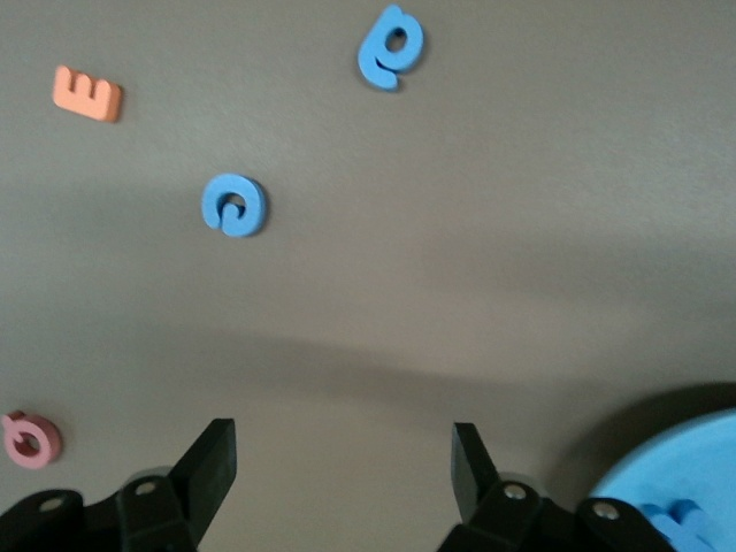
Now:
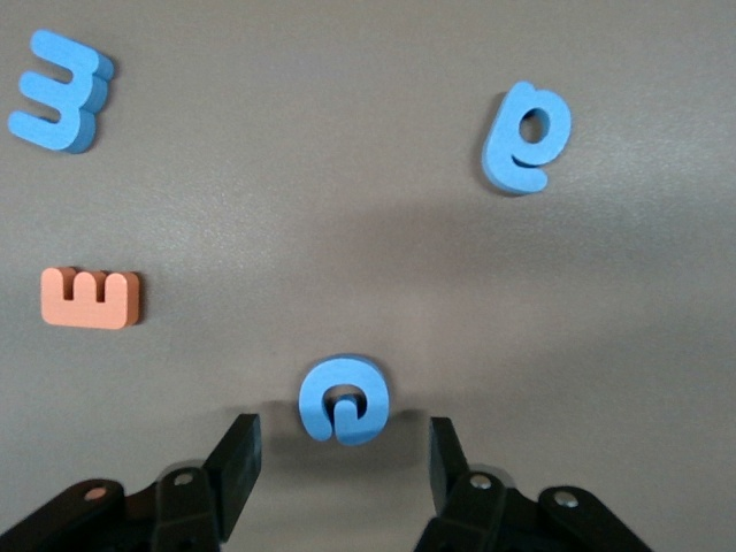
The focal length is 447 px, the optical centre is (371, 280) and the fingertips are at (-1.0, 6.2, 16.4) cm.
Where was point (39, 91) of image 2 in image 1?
out of view
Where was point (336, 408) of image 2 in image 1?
[225, 208]
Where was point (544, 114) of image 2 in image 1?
[405, 32]
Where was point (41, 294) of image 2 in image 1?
[55, 82]
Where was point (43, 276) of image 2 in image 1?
[57, 69]
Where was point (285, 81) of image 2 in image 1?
out of view
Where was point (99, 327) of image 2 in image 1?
[88, 116]
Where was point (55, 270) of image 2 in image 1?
[66, 68]
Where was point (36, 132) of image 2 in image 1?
out of view
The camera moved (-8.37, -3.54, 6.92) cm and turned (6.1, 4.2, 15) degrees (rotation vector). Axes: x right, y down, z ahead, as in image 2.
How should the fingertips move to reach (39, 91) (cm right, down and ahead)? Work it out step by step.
In image 1: out of view, so can't triangulate
Depth by eye ~ 14.9 cm
Right of the camera ~ -11.2 cm
Down from the camera ~ -6.4 cm
Offset = (right, down, depth) - fingertips = (-11.2, -6.4, 14.9) - (-1.0, 6.2, 16.4) = (-10.2, -12.6, -1.5) cm
Between the fingers? no
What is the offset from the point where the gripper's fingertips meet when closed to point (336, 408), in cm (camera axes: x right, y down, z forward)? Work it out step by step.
In image 1: (225, 208)
Lens distortion: small
Corrected for the turn = (225, 208) rotated by (-6.1, -4.2, -15) degrees = (181, 300)
Parallax in x = 181 - 336 = -155 px
Pixels from centre = 181 - 371 = -190 px
Depth = (focal length * move right - pixels from centre * move ahead) / parallax = (447 * (-8.37) - (-190) * 6.92) / (-155) = (-3741.39 - (-1314.8)) / (-155) = -2426.59 / (-155) = 15.7 cm
Right of the camera = (x - centre x) * depth / focal length = (336 - 371) * 15.7 / 447 = -1.2 cm
Down from the camera = (y - centre y) * depth / focal length = (408 - 280) * 15.7 / 447 = 4.5 cm
Offset = (right, down, depth) - fingertips = (-1.2, 4.5, 15.7) - (-1.0, 6.2, 16.4) = (-0.2, -1.7, -0.7) cm
Between the fingers? maybe
